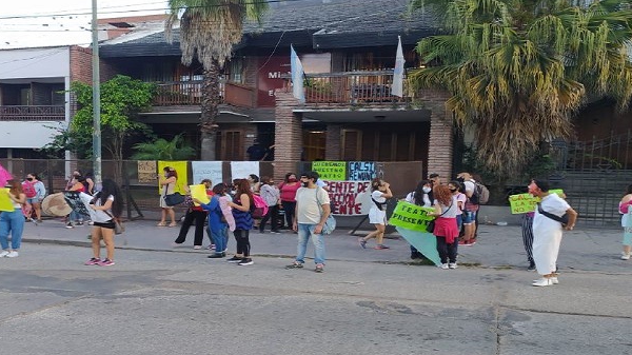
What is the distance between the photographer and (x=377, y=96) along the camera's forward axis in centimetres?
1728

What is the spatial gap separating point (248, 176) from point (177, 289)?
868 cm

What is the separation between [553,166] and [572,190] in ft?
2.63

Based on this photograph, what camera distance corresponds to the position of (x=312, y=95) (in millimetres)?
17857

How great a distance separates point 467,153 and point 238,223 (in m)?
8.76

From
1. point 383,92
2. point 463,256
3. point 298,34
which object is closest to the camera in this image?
point 463,256

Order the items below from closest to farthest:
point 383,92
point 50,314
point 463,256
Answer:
1. point 50,314
2. point 463,256
3. point 383,92

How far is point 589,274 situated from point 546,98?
5661 mm

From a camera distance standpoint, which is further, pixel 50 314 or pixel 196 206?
pixel 196 206

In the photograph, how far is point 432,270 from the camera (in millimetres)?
10027

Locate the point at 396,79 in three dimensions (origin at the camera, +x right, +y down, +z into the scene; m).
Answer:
(2.10, -2.56, 15.71)

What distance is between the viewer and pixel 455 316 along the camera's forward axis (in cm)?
669

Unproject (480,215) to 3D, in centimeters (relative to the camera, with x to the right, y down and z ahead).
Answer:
(434, 101, 1586)

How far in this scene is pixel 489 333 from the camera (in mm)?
6016

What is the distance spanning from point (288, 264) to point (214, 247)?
7.53ft

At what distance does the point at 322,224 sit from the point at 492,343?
164 inches

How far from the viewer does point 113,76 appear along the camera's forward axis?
2351 centimetres

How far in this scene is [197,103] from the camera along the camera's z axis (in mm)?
21180

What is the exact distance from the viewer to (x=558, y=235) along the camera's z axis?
8401 mm

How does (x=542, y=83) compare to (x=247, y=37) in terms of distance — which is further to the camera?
(x=247, y=37)

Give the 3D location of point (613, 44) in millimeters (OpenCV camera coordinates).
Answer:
(7142, -3184, 14787)

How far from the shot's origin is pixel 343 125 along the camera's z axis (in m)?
21.9

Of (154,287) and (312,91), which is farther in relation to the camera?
(312,91)
